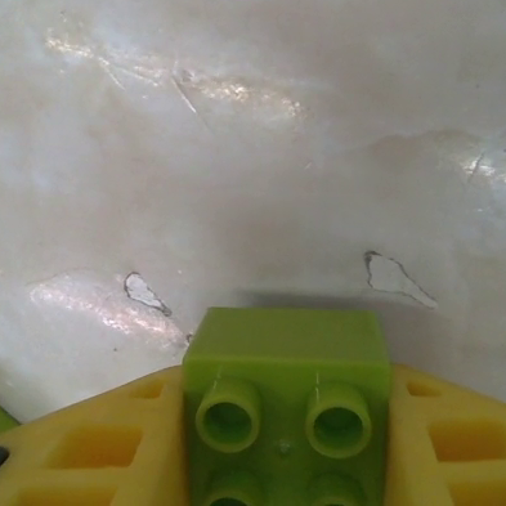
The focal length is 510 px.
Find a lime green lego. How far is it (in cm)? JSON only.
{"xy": [287, 386], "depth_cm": 7.8}
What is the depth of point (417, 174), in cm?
9.5
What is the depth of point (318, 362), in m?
0.078
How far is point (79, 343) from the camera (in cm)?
11.4
